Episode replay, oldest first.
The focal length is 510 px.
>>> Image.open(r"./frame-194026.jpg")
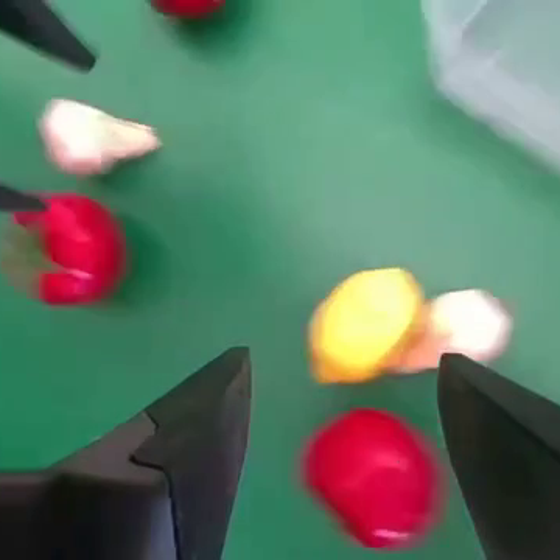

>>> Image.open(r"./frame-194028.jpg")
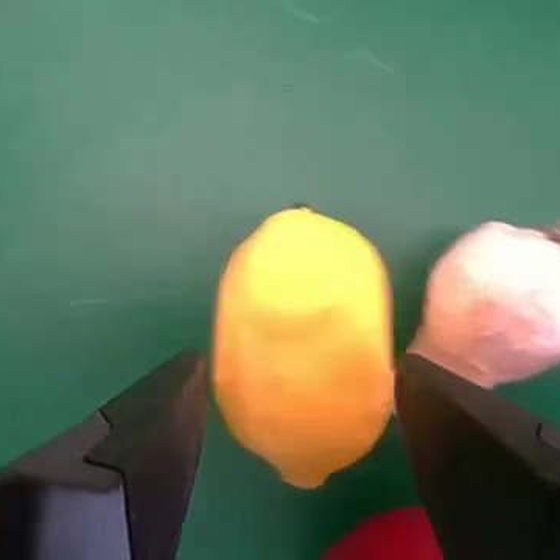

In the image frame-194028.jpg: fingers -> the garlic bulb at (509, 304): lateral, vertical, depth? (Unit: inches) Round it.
2 in to the right, 0 in up, 1 in forward
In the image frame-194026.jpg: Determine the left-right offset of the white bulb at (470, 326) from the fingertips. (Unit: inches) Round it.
3 in to the right
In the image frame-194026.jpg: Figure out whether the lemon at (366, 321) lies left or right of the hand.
right
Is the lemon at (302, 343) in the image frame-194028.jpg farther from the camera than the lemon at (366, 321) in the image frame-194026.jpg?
no
